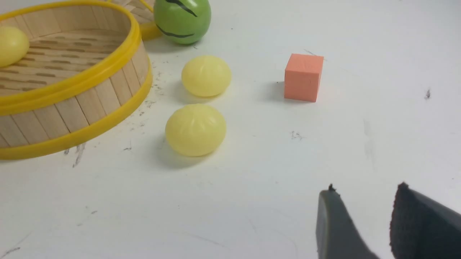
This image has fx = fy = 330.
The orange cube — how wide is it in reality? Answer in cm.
Best guess: 3.6 cm.
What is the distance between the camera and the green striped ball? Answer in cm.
I'd estimate 40.4 cm.
